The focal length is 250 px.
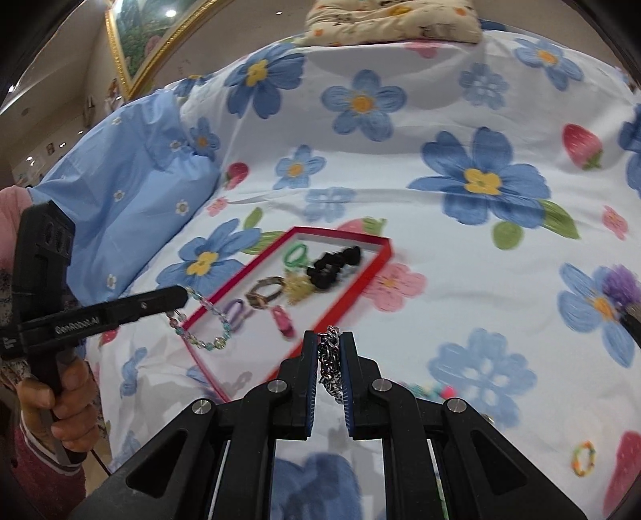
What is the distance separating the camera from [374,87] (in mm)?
407

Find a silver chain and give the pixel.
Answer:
(329, 360)

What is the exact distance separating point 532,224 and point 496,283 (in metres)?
0.16

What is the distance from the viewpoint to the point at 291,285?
333 millimetres

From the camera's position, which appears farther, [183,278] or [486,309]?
[183,278]

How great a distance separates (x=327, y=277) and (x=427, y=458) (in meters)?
0.29

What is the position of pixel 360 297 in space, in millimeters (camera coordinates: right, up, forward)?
(43, -28, 304)

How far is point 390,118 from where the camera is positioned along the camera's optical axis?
432 millimetres

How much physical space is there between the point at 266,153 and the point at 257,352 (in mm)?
544

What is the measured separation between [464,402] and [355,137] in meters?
0.54

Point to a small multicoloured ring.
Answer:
(583, 457)

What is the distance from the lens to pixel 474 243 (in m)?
0.30

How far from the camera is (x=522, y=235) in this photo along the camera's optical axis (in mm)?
275

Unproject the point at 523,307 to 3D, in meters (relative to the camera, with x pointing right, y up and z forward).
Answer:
(0.219, -0.037, 0.206)

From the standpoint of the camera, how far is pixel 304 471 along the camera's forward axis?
0.15 metres

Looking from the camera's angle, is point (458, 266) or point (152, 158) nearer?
point (458, 266)

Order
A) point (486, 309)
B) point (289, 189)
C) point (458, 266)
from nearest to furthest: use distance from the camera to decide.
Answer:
point (486, 309)
point (458, 266)
point (289, 189)

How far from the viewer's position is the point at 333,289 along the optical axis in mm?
333

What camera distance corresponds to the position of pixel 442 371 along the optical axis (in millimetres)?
201
